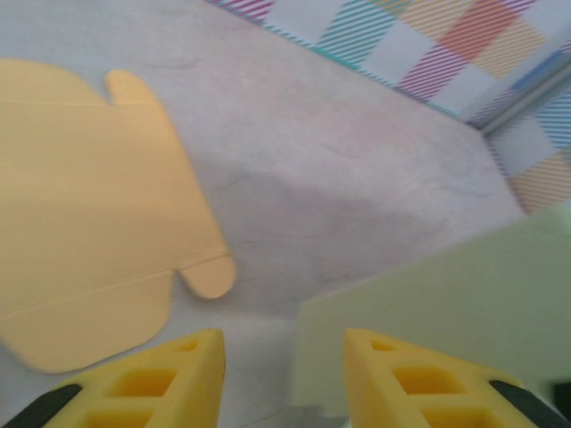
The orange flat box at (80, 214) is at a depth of 21.8cm.
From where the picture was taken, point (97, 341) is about 18.8cm away.
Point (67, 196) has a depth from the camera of 21.9cm.
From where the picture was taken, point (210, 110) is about 32.5cm away.
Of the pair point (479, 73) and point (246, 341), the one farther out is point (479, 73).
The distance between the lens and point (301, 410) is 22.5cm.
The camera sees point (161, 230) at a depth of 24.0cm.
